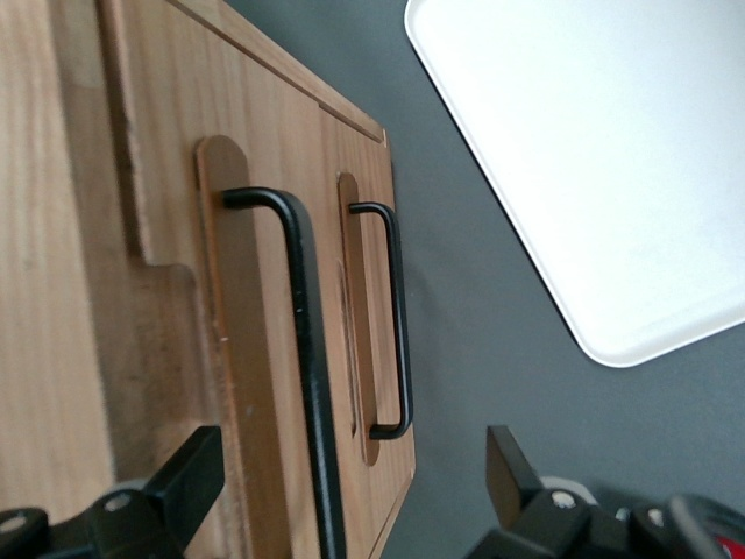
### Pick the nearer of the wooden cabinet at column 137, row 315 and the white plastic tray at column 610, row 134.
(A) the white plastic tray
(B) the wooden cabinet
B

